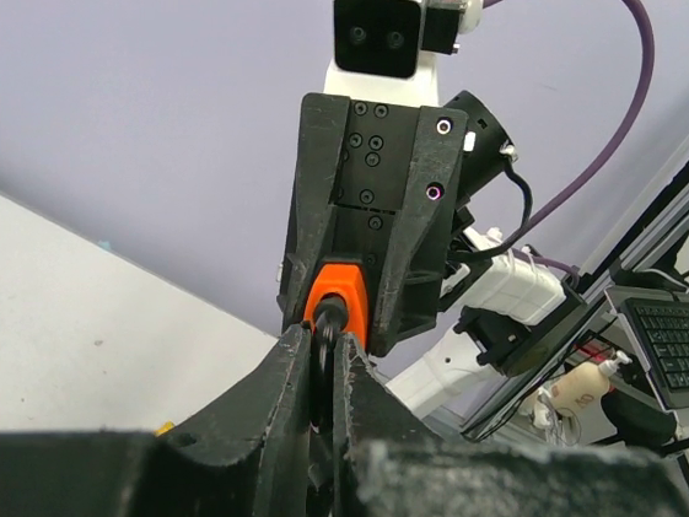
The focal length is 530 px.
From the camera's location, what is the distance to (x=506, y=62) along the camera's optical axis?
0.730 m

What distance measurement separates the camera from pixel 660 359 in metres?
0.652

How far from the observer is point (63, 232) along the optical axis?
0.897m

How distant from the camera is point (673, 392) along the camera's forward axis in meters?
0.632

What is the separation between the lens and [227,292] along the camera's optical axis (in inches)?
38.16

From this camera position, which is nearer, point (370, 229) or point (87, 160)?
point (370, 229)

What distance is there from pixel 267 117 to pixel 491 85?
1.068ft

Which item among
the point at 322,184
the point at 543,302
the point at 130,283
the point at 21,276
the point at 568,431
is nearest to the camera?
the point at 322,184

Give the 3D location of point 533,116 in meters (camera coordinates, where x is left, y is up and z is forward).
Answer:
(-0.268, 0.202, 0.761)

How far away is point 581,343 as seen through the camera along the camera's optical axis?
2.694ft

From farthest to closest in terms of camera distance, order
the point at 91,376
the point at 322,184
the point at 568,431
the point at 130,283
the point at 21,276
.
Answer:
the point at 568,431 → the point at 130,283 → the point at 21,276 → the point at 91,376 → the point at 322,184

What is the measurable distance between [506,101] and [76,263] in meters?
0.711

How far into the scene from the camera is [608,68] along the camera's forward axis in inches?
28.11

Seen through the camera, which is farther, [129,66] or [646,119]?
[129,66]

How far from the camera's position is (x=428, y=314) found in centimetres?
24.0

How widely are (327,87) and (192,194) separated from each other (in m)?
0.661

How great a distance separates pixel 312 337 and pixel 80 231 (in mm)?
952

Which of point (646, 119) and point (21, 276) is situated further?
point (21, 276)

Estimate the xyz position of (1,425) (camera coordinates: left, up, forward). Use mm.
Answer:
(407, -198, 615)

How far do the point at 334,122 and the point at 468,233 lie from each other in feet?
0.622

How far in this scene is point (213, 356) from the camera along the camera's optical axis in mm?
835

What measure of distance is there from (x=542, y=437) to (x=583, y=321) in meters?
0.394

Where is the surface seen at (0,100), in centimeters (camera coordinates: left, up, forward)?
(56.2, 25.9, 86.8)
